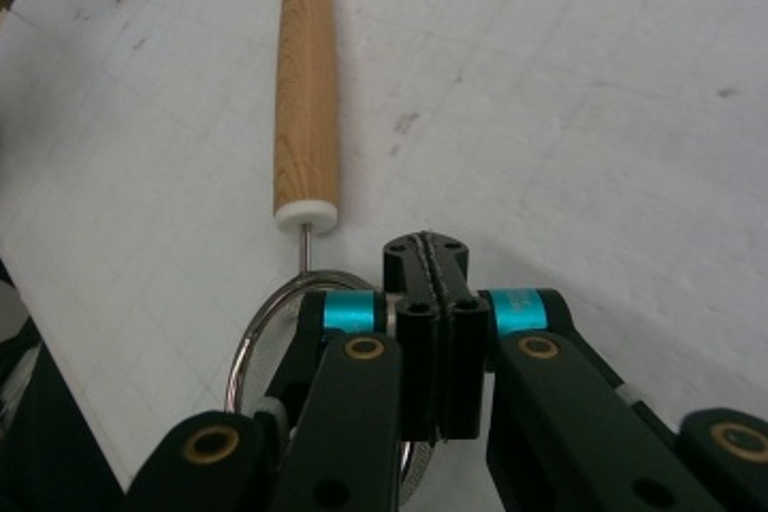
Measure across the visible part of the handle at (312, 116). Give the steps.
True span ≈ 2.1 cm
Edges: (276, 116), (338, 117)
Span in the image = √((338 - 276)² + (117 - 116)²) = 62 px
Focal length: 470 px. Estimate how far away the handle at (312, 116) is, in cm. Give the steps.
Distance from the camera = focal length · true span / span in the image = 470 · 2.1 / 62 = 15.9 cm
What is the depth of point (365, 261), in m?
0.143
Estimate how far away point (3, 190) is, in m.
0.292
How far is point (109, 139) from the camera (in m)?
0.241
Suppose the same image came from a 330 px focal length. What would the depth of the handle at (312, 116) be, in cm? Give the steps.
Distance from the camera = focal length · true span / span in the image = 330 · 2.1 / 62 = 11.2 cm
